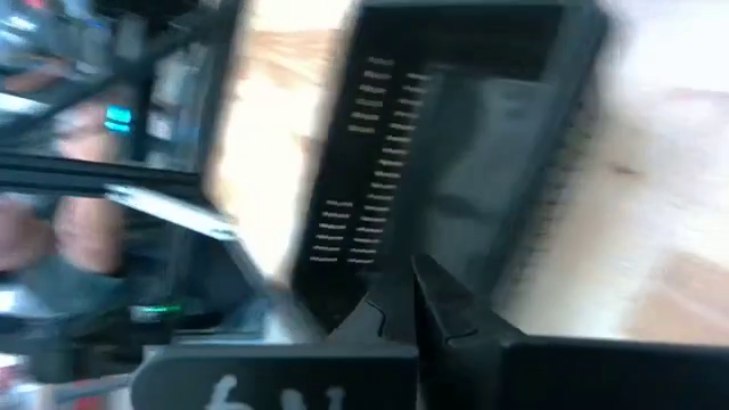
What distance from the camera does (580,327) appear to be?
15.7 centimetres

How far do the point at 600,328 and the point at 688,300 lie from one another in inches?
1.28

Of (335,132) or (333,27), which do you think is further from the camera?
(333,27)

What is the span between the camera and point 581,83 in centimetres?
11.0

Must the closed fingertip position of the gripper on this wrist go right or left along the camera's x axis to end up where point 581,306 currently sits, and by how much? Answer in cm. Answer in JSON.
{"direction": "right", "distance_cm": 8.1}

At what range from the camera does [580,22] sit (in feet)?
0.35

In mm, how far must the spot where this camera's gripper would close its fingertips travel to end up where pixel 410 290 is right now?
24

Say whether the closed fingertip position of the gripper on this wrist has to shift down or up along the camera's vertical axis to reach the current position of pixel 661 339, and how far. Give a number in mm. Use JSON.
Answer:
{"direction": "down", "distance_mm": 30}

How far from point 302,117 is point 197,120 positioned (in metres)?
0.27

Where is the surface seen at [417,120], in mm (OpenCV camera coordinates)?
(27, -50, 209)

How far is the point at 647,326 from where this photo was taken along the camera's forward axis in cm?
13.9

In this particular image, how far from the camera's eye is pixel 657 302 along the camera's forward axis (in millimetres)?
137

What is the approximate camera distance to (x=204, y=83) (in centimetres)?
51.0

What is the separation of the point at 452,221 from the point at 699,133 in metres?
0.11

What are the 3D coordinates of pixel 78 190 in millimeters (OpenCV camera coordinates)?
(-364, -22, 457)

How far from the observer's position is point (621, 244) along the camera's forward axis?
0.481ft

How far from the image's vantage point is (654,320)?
13.8cm

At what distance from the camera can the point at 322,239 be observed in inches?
8.41

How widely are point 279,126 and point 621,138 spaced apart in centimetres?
32.3

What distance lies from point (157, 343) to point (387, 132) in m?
0.57

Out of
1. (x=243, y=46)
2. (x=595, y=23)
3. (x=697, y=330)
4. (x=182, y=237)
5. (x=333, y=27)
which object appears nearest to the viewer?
(x=595, y=23)

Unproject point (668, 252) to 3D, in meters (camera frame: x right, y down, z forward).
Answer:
(0.110, 0.016, 0.135)

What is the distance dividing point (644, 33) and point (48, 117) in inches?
21.03

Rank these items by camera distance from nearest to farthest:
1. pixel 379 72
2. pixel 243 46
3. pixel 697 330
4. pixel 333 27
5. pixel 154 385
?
pixel 154 385, pixel 697 330, pixel 379 72, pixel 333 27, pixel 243 46

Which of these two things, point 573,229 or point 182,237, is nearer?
point 573,229

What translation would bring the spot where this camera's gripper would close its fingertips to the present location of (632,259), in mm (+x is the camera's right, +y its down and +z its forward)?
(93, 1, 34)
